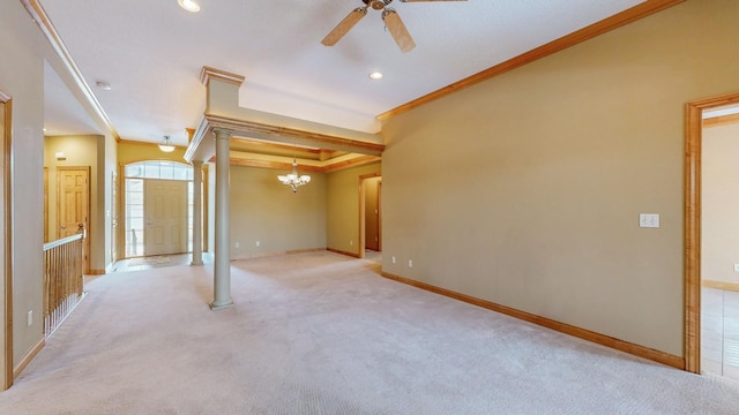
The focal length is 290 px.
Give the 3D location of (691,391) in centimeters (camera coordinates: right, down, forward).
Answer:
(225, 129, 205)

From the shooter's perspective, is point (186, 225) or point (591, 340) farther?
point (186, 225)

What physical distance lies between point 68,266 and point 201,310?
1871 mm

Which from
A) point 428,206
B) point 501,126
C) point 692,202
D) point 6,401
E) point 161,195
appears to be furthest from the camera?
point 161,195

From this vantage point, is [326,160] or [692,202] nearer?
[692,202]

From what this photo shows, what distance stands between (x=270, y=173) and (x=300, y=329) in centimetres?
552

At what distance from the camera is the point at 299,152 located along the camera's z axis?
8.13 metres

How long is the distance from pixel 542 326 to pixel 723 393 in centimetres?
126

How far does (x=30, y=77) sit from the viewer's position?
2.42 meters

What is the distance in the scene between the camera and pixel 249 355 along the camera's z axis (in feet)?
8.28

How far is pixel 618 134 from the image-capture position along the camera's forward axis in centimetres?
265

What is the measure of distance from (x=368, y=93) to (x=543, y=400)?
12.9ft

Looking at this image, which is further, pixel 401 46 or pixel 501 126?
pixel 501 126

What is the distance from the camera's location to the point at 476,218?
381cm

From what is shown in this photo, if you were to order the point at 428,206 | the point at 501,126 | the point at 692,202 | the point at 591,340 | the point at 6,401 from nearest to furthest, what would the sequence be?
the point at 6,401 < the point at 692,202 < the point at 591,340 < the point at 501,126 < the point at 428,206

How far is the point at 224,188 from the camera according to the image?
376cm

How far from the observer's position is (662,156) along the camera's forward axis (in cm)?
243

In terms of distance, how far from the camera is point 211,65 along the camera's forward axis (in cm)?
338

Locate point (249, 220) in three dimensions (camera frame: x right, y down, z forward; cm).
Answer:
(-304, 34, 745)

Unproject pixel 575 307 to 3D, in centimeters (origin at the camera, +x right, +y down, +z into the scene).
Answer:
(206, 100, 293)

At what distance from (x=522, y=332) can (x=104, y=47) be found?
523 cm

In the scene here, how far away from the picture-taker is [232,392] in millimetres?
2021

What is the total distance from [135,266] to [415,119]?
652 cm
